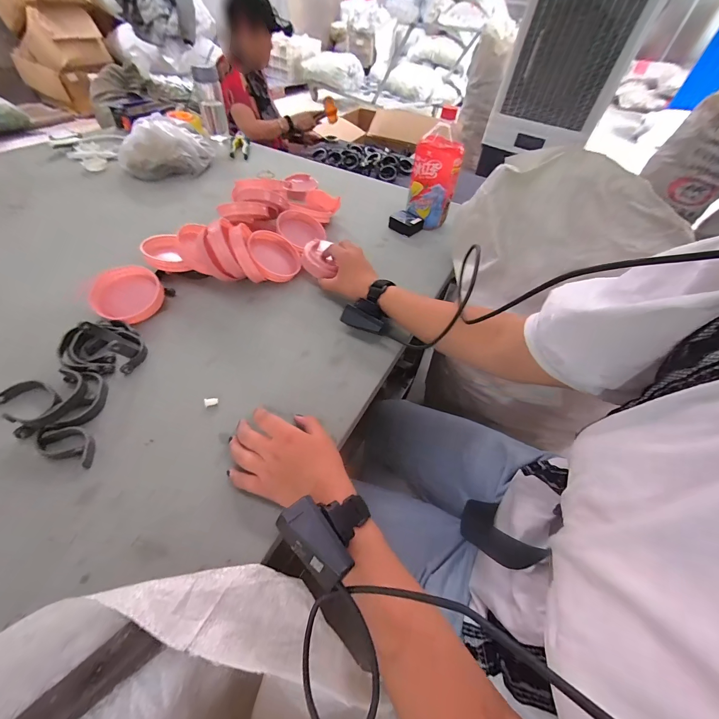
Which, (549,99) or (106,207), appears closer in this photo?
(106,207)

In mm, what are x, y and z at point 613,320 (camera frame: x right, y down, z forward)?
(183, -28, 224)

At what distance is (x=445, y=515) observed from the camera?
1.581 feet

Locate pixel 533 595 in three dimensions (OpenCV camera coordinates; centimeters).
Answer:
(16.1, 21.9, 28.9)

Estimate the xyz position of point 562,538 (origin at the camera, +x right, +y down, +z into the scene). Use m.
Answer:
(0.147, 0.129, 0.225)

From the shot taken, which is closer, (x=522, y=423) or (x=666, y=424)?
(x=666, y=424)

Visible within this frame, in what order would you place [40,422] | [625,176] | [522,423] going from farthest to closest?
[522,423], [625,176], [40,422]

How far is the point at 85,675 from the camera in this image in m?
0.221

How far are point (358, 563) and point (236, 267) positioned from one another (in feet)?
1.470

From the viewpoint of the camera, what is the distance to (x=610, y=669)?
0.153 m

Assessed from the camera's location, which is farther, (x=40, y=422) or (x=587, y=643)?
(x=40, y=422)

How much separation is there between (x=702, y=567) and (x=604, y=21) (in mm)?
2185

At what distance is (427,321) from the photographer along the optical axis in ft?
1.465

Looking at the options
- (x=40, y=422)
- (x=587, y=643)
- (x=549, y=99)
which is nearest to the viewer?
(x=587, y=643)

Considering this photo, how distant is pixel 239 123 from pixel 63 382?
1454mm

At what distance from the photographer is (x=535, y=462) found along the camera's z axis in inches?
18.16

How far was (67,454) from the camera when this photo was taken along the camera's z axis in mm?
342

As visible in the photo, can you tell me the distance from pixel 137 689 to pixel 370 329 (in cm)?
42.8

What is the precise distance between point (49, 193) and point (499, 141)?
2133 millimetres

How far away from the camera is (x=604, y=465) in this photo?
0.214 m

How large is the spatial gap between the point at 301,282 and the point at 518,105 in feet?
6.859

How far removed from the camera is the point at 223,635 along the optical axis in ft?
0.805

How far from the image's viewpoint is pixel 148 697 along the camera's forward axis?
239mm
